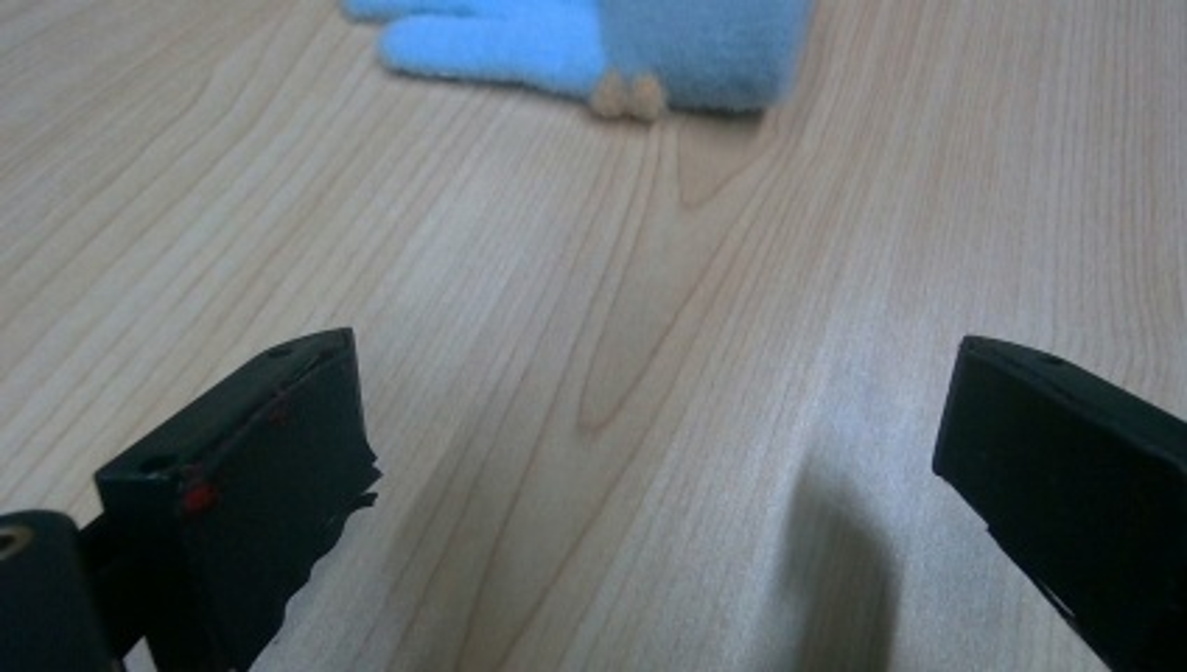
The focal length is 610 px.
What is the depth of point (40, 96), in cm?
15.5
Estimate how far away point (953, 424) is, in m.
0.087
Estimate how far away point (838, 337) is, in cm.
12.4
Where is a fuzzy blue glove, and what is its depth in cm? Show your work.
Pixel: (639, 57)
Endpoints: (382, 58), (796, 58)
Apparent size = 796 − 382 = 414 px
True size ≈ 10.4 cm
Depth = focal length × true size ÷ apparent size = 610 × 10.4 ÷ 414 = 15.3 cm
